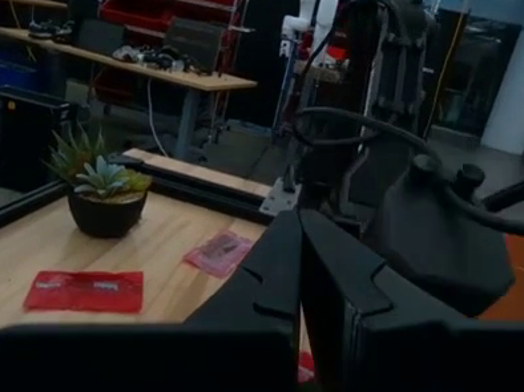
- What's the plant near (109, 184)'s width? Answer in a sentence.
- It measures about 0.047 m.
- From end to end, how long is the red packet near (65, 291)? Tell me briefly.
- 0.111 m or so.
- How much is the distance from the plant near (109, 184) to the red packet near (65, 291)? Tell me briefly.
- Somewhere around 0.135 m.
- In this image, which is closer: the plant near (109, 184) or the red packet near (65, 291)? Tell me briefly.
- Going with the red packet.
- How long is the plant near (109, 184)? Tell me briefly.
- Roughly 0.073 m at its longest.
